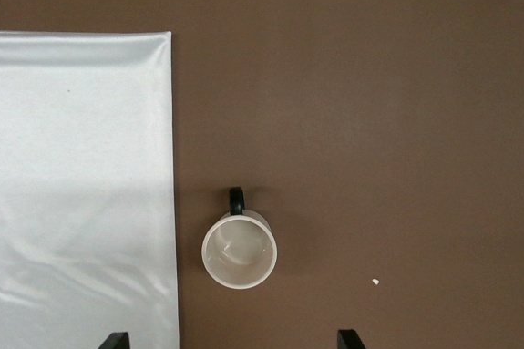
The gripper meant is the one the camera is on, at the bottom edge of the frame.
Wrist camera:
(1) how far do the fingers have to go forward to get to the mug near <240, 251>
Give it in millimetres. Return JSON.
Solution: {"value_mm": 370}
